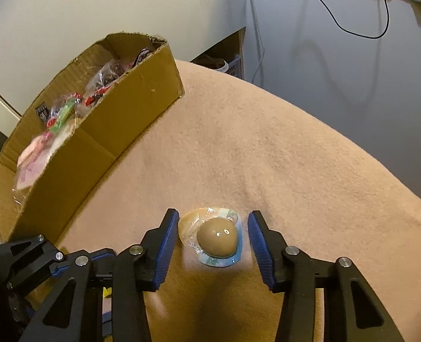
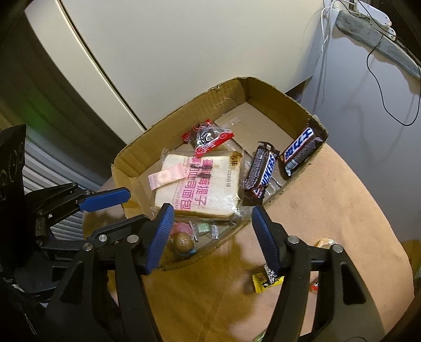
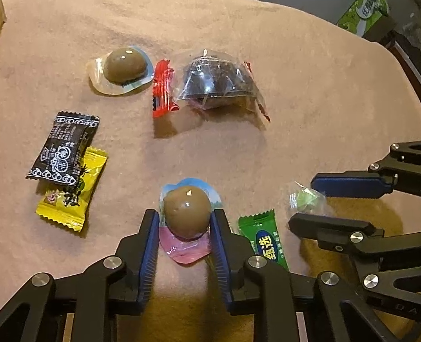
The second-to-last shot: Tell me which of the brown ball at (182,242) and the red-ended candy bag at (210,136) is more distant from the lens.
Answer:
The red-ended candy bag is the more distant one.
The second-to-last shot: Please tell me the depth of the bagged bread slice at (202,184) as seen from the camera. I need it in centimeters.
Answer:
Roughly 18.6 centimeters.
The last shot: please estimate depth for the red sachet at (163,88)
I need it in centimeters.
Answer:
Somewhere near 13.0 centimeters.
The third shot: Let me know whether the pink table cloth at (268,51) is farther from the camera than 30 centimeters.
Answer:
no
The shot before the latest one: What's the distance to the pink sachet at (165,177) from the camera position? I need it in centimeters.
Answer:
The pink sachet at (165,177) sits about 19.4 centimeters away.
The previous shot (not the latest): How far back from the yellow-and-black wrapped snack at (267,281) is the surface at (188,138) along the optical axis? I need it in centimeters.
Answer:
10.6 centimeters more distance.
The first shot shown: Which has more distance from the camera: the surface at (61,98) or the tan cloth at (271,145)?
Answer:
The surface at (61,98) is the more distant one.
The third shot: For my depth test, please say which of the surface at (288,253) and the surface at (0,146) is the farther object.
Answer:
That's the surface at (288,253).
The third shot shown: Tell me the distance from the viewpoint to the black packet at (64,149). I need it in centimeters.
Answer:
Maybe 10.8 centimeters.
